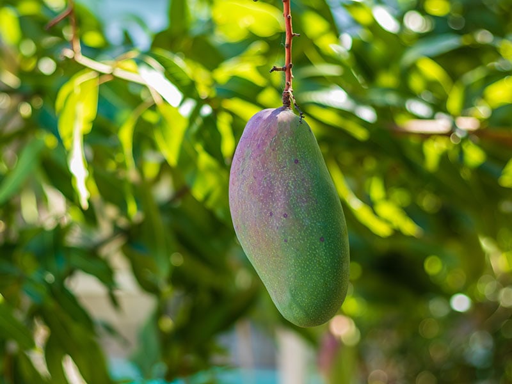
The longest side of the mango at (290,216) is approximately 0.143 metres.
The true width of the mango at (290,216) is 0.070 metres.
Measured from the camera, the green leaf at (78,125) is 0.959 metres away.
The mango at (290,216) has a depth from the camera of 0.671 metres.
